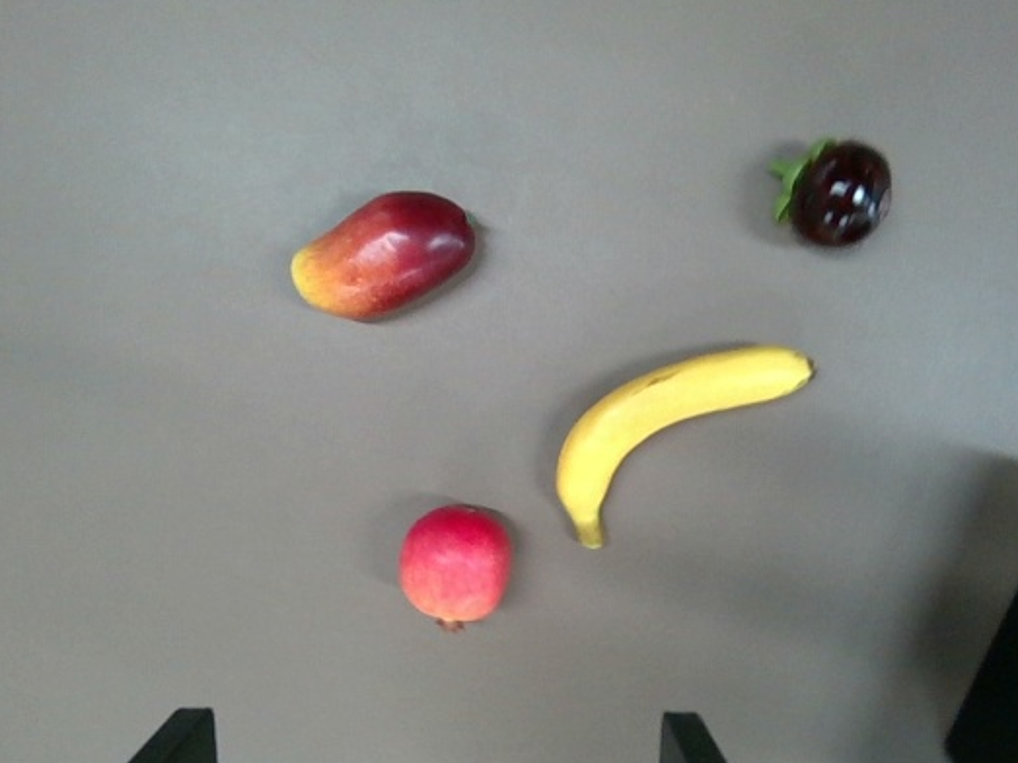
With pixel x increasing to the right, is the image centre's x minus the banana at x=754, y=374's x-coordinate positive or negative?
Negative
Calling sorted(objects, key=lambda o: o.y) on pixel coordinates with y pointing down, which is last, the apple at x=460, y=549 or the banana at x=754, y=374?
The apple
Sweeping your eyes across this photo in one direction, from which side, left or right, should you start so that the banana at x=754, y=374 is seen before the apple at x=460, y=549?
Right
